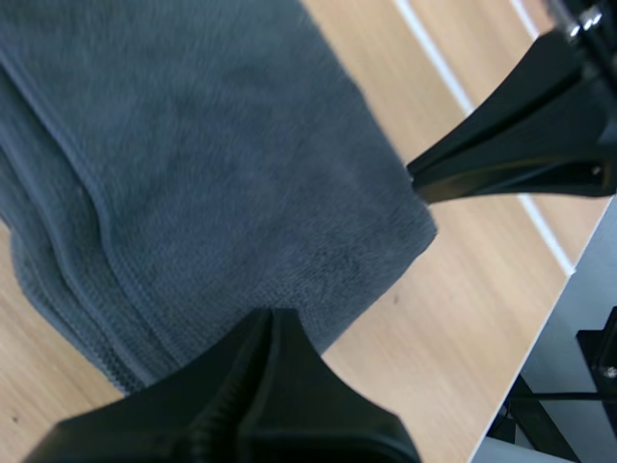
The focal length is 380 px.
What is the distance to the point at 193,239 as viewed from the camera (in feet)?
0.491

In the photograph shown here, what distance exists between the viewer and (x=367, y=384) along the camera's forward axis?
0.197 metres

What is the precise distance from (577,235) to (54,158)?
380 millimetres

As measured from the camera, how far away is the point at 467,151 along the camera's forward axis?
0.149 metres

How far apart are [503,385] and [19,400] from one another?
0.257 m

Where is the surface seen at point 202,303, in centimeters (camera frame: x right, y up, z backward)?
(-4.2, -2.8, -14.1)

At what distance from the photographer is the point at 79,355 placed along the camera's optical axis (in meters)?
0.140

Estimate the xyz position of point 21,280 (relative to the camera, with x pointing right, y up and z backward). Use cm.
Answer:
(-10.0, -1.7, -12.6)

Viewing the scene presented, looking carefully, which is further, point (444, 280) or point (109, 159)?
point (444, 280)

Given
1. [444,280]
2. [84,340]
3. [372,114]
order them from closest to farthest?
[84,340] < [372,114] < [444,280]

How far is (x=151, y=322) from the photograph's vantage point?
0.437 feet

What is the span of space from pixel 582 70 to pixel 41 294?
196mm

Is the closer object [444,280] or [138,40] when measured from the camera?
[138,40]

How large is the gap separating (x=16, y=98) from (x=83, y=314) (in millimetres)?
82

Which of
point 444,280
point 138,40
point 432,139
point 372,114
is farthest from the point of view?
point 432,139

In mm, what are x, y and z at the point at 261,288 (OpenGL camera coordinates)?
(-21, -24, -148)

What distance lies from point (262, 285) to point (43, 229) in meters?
0.079

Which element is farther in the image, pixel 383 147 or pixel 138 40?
pixel 383 147

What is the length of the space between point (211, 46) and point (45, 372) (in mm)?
152

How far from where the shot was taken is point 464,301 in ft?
0.800

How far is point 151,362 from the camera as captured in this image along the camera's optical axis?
0.128 metres

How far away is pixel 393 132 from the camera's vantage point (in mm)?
248

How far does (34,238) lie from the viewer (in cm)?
12.7
